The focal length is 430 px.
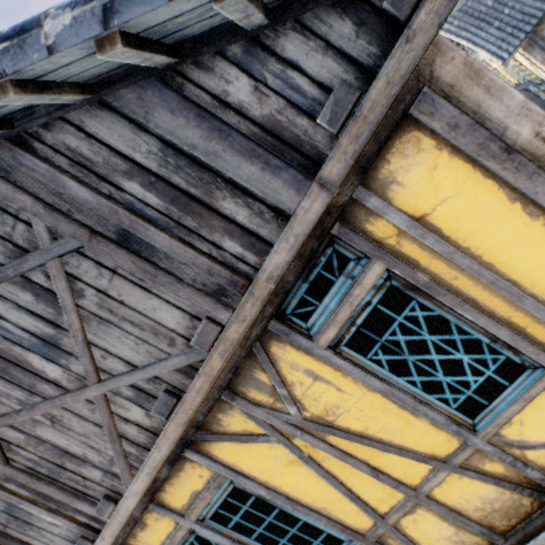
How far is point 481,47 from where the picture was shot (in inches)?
461

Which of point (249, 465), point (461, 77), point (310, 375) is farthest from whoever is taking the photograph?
point (249, 465)

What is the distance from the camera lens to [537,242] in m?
2.46

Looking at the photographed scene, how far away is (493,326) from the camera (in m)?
2.66

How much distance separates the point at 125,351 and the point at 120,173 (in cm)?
116

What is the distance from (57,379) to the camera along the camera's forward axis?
3121 millimetres

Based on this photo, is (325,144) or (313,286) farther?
(313,286)

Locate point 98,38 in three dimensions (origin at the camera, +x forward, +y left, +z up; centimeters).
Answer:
(164, 60, 82)

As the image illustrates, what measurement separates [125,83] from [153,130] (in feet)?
0.79

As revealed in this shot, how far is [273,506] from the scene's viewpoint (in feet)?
11.9

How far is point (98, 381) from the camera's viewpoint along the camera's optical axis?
3036 mm

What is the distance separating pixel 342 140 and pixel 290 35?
0.52m

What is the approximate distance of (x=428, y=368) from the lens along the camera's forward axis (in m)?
2.89

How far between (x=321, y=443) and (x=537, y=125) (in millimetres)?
2565

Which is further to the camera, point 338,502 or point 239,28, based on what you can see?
point 338,502

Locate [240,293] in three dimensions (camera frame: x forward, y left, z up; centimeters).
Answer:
(259, 18, -13)

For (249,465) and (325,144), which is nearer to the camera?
(325,144)

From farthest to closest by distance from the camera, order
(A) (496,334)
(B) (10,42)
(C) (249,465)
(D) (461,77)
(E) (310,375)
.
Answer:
(C) (249,465), (E) (310,375), (A) (496,334), (D) (461,77), (B) (10,42)

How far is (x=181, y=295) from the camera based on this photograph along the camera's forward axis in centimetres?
266

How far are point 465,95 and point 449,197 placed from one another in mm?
536

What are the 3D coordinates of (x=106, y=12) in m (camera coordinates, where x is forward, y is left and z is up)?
(1.57, 0.55, 0.87)

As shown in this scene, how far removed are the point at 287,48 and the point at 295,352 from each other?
6.09ft

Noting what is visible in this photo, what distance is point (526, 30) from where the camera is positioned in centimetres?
1097
